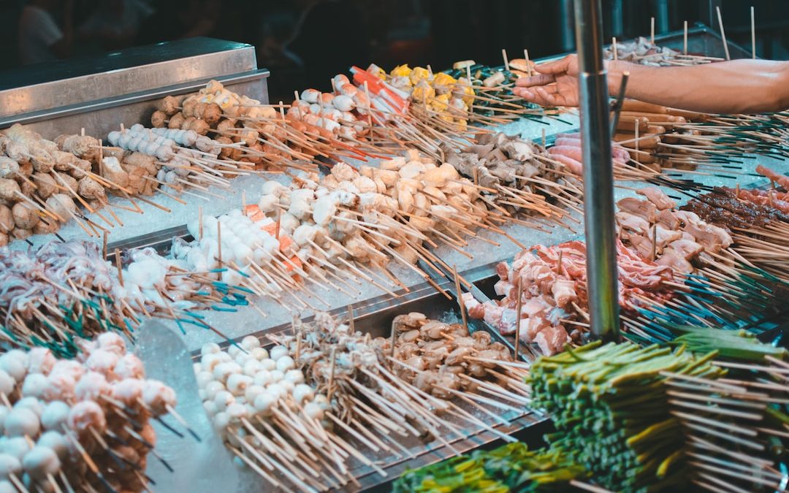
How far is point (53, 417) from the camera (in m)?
2.352
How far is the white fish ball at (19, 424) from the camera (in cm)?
232.8
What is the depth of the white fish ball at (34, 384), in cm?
248.0
